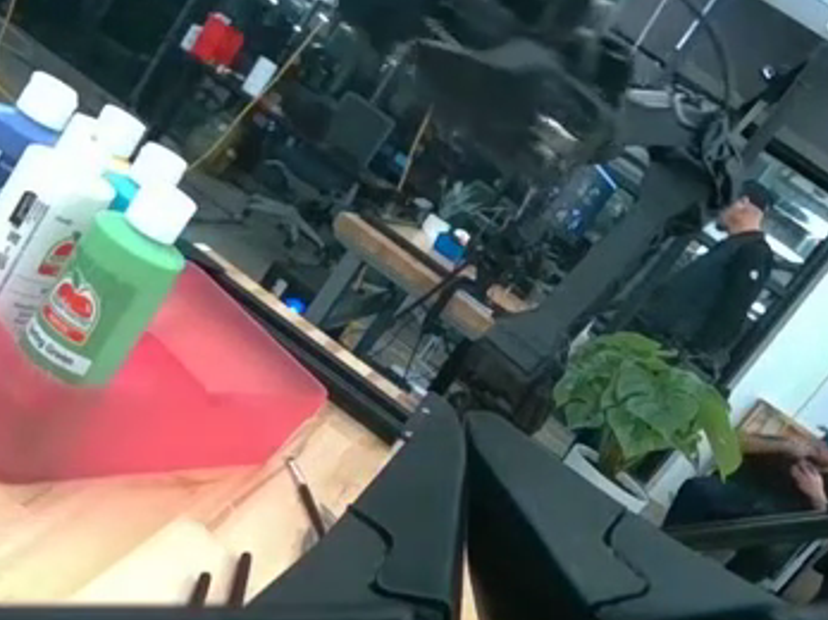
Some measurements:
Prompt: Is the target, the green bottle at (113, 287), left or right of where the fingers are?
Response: left

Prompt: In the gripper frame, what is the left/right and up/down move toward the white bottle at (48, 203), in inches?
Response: left by 7.4 and down by 1.1

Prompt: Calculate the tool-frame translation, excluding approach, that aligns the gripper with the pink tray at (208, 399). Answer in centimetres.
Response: left by 12.6 and down by 15.1

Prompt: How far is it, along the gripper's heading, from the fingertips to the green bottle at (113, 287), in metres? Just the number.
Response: 0.253

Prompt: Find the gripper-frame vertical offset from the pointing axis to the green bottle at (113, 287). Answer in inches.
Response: down by 2.4

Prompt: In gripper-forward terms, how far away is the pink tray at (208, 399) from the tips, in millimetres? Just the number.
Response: 316

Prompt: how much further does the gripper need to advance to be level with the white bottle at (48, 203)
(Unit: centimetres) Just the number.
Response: 28.6

